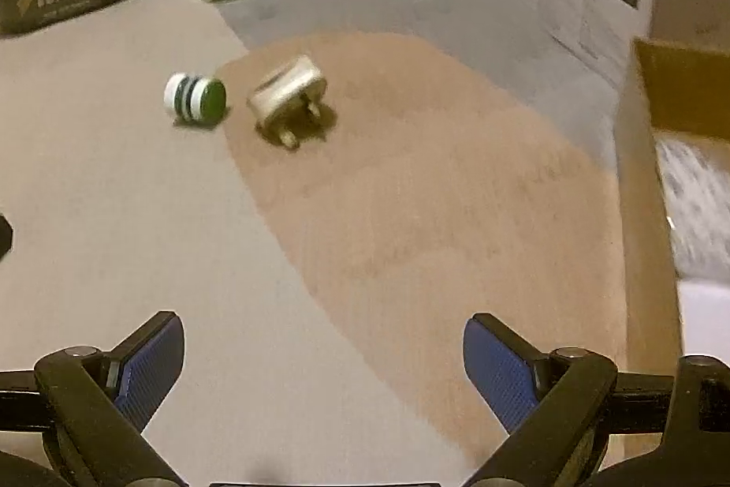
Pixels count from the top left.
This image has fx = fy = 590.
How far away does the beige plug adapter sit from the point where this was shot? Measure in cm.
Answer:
35.4
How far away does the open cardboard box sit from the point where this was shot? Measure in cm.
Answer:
24.0
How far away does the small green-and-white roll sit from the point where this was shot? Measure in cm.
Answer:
37.3
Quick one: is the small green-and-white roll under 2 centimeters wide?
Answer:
No
